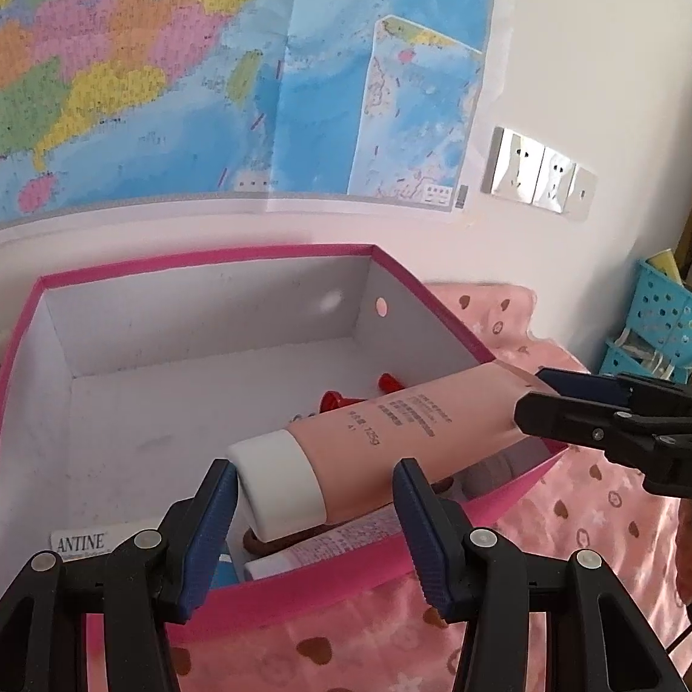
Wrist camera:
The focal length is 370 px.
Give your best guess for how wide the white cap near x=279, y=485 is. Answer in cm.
Approx. 2.3 cm.
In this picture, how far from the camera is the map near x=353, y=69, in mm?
Approx. 239 mm.
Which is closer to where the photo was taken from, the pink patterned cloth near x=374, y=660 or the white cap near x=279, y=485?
The white cap.
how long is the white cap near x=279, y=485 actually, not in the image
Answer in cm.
Approx. 3.5 cm.
